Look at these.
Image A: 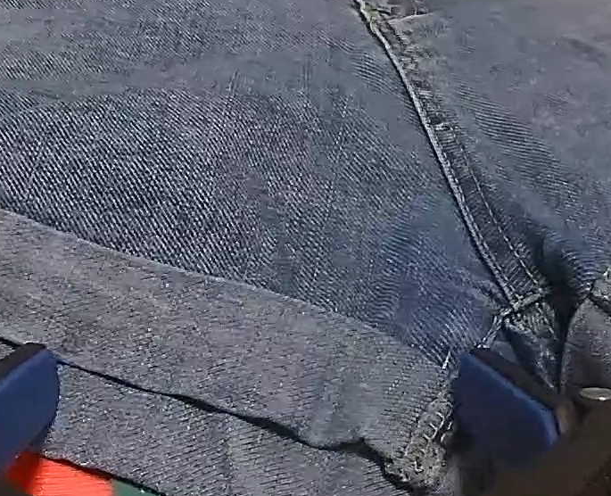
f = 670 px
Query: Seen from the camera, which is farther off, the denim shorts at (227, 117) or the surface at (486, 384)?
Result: It would be the denim shorts at (227, 117).
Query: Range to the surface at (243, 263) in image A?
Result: Approximately 179 millimetres.
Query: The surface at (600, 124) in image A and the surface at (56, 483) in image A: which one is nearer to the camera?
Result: It looks like the surface at (56, 483) in image A is nearer.
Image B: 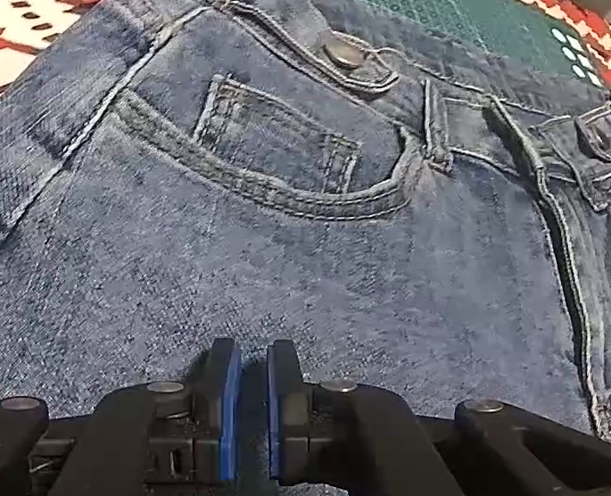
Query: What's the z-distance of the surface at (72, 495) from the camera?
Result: That's 70 millimetres.
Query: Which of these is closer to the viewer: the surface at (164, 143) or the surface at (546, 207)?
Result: Pretty sure it's the surface at (164, 143).
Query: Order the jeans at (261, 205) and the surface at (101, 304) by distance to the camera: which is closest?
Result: The nearer one is the surface at (101, 304).
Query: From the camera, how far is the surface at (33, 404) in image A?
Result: The camera is 125 millimetres from the surface at (33, 404) in image A.
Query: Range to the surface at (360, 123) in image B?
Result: I'd say 245 millimetres.
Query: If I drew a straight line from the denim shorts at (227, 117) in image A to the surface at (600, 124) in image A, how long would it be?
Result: Around 150 millimetres, point to point.
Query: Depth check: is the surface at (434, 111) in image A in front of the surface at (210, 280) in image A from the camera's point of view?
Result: No.
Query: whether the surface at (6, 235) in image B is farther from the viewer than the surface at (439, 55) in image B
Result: No.
